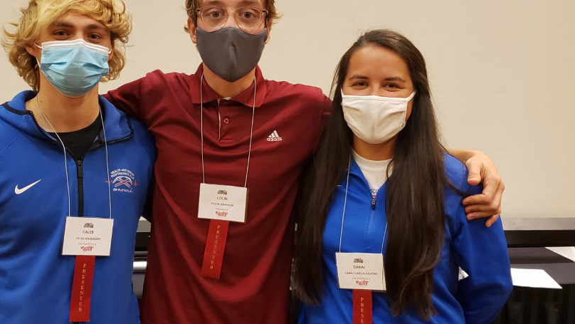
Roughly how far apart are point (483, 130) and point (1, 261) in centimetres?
218

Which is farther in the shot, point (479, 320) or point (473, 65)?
point (473, 65)

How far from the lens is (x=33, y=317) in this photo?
1.14 m

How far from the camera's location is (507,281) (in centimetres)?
139

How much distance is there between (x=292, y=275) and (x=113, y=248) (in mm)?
513

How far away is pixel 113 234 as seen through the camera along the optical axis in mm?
1238

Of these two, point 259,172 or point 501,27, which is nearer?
point 259,172

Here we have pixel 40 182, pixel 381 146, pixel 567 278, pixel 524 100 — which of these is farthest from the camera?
pixel 524 100

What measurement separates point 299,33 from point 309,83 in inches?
9.4

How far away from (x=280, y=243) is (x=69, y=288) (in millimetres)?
551

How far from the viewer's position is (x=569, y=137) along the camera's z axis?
2580 millimetres

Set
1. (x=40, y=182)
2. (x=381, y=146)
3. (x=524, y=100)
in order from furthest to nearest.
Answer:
(x=524, y=100) > (x=381, y=146) > (x=40, y=182)

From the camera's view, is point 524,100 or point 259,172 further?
point 524,100

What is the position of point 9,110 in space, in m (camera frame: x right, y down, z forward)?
(-0.71, -0.13, 1.21)

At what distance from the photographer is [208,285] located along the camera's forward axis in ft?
4.21

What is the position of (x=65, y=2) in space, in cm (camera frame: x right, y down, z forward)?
(-54, -39, 116)

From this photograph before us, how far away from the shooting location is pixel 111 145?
4.21 feet

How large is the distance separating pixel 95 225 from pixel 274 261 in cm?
48

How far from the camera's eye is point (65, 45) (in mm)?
1172

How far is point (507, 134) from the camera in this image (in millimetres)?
2546

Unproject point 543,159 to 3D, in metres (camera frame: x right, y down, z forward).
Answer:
(1.25, -0.01, 2.58)

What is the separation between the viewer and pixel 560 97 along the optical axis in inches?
100

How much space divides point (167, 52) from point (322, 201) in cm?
129
